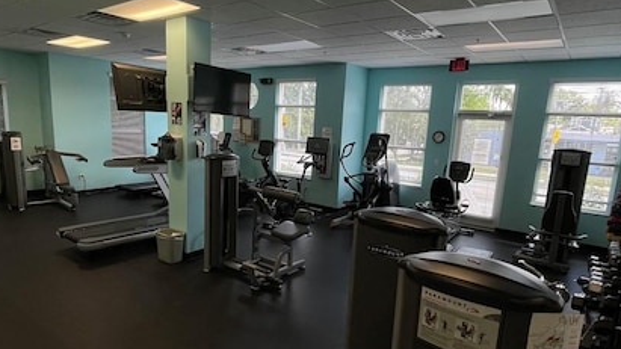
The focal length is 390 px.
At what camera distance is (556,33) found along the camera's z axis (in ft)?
15.3

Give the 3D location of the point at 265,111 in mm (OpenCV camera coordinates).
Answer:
(-1030, -1385, 8791)

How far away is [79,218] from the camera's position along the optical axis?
6.24 meters

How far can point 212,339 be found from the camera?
2961mm

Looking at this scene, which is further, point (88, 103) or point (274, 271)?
point (88, 103)

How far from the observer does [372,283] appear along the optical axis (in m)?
1.65

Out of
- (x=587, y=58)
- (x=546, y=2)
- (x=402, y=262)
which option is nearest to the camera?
(x=402, y=262)

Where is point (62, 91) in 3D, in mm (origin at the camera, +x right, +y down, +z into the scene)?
(-4918, -1627, 7665)

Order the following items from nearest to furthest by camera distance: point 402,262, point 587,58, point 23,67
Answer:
point 402,262 → point 587,58 → point 23,67

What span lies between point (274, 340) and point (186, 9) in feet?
11.3

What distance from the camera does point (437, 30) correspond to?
4.78 metres

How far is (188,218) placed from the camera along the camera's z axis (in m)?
4.57

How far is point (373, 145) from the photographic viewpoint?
23.5ft

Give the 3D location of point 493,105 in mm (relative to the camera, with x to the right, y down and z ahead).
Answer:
(3069, -1150, 6876)

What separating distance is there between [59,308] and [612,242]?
5.04m

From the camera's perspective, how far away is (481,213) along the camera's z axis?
23.5 feet

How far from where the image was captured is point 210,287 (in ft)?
12.8

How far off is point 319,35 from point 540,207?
176 inches

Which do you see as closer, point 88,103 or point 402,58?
point 402,58

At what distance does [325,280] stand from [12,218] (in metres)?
5.27

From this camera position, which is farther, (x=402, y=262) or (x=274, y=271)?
(x=274, y=271)

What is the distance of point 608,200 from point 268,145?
5.58 meters

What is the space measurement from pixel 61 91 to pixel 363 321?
819cm
